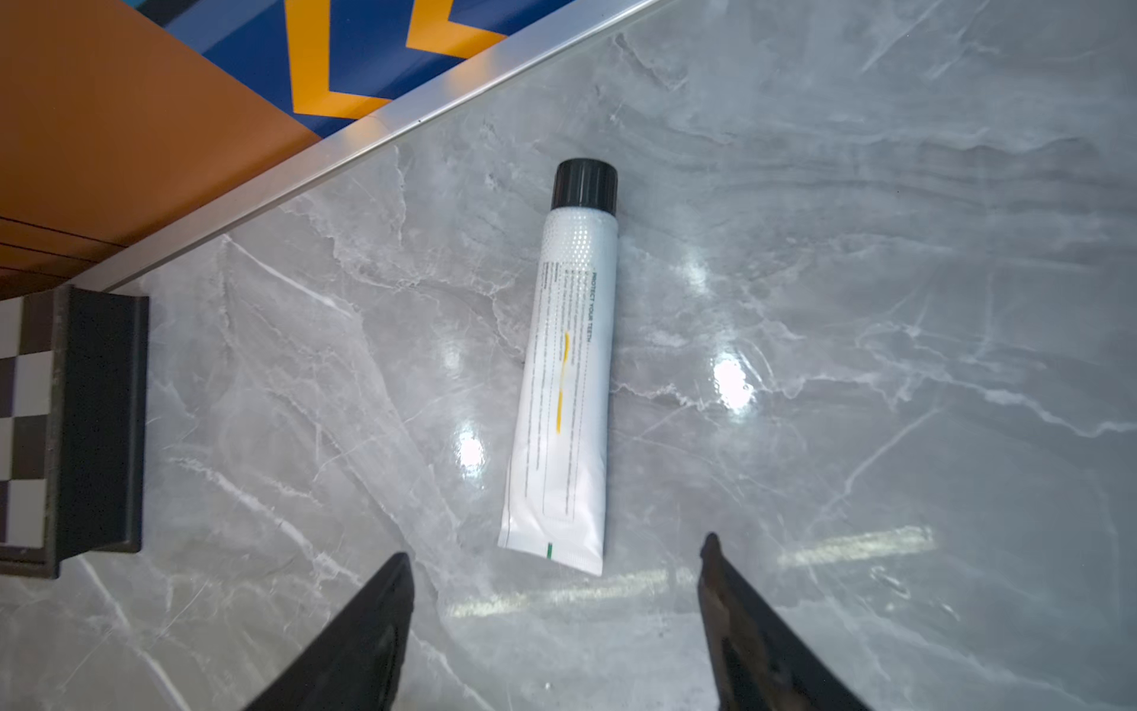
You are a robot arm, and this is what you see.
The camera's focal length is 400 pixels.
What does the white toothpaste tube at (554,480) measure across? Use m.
about 0.037 meters
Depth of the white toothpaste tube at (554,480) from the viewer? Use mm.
about 176 millimeters
